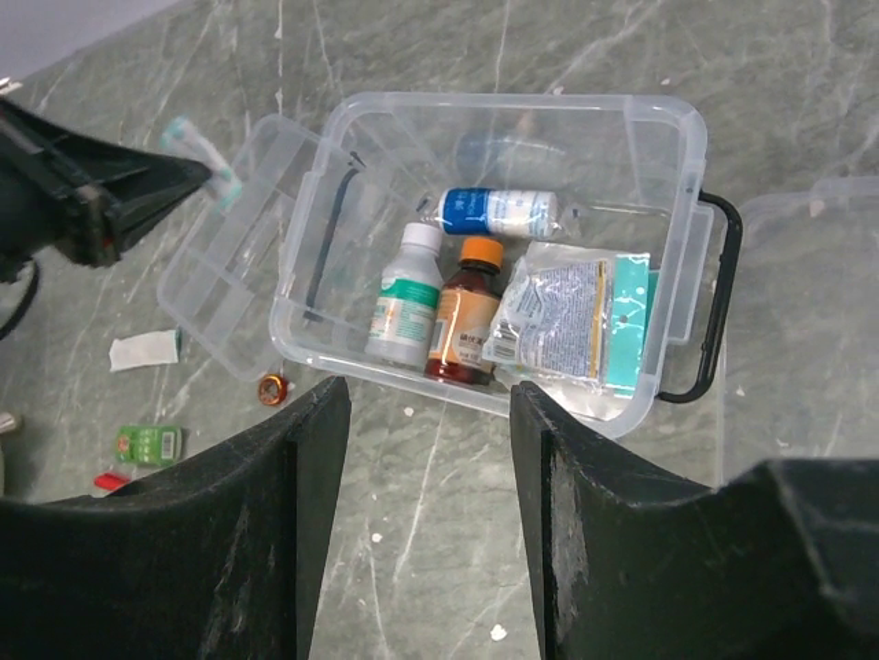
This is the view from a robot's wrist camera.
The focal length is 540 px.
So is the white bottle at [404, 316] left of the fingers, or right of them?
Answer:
left
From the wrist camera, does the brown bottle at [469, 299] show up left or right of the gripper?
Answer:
right
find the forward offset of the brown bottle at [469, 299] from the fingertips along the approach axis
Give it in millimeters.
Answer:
about 158 millimeters
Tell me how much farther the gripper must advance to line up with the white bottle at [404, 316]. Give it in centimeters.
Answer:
about 15.8 centimeters
